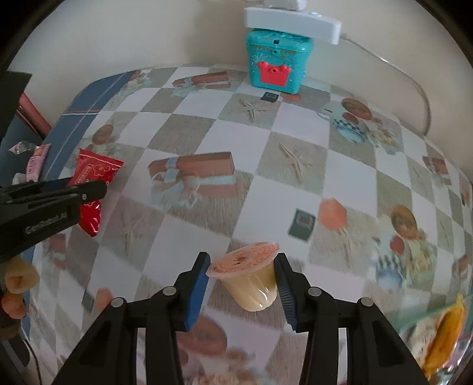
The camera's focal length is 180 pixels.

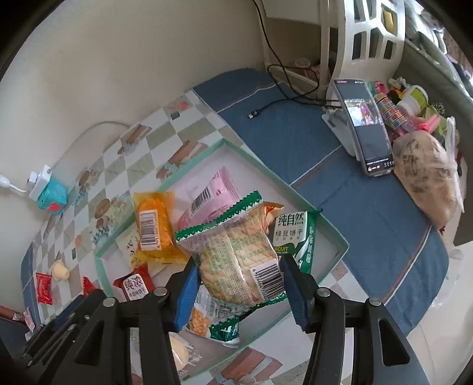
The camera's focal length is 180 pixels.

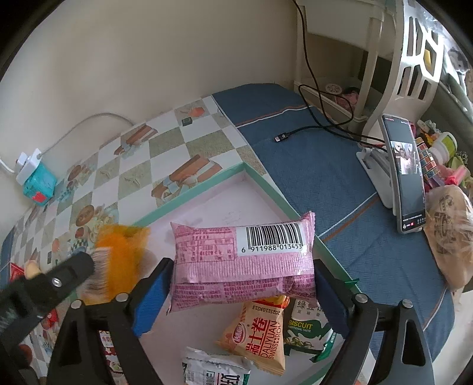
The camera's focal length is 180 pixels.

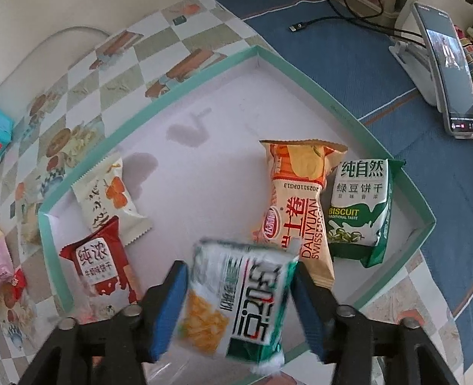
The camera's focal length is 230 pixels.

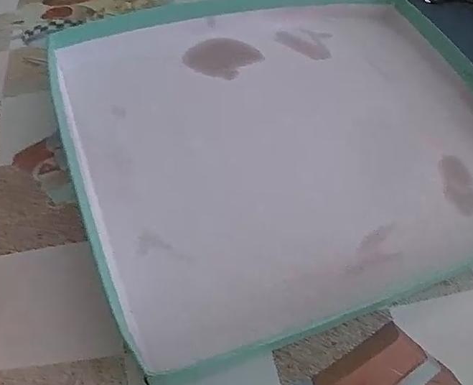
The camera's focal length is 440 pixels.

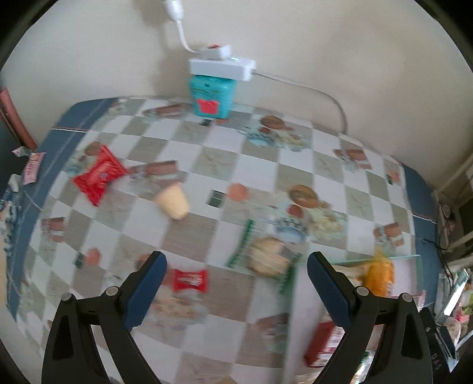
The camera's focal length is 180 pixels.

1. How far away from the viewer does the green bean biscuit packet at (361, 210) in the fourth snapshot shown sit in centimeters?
13.3
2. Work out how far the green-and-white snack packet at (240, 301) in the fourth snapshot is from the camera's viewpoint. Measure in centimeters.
9.4
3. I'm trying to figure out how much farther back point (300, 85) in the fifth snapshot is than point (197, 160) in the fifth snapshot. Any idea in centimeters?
4.8
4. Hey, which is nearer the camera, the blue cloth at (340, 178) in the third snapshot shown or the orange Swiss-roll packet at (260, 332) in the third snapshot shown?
orange Swiss-roll packet
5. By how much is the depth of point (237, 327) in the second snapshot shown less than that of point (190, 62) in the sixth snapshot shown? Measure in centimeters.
7.0
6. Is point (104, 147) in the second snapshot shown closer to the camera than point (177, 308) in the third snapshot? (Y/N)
N
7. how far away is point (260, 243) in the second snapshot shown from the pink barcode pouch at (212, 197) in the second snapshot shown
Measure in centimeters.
9.0
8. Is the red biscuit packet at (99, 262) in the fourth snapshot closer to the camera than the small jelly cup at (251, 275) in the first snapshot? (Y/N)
N
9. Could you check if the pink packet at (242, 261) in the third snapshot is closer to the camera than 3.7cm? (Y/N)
N
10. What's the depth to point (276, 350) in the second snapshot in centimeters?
16.0
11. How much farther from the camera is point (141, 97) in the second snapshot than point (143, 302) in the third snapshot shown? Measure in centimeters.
28.3
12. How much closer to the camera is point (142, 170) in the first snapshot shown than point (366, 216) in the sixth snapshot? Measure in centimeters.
8.2
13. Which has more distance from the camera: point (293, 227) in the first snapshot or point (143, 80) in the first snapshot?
point (143, 80) in the first snapshot
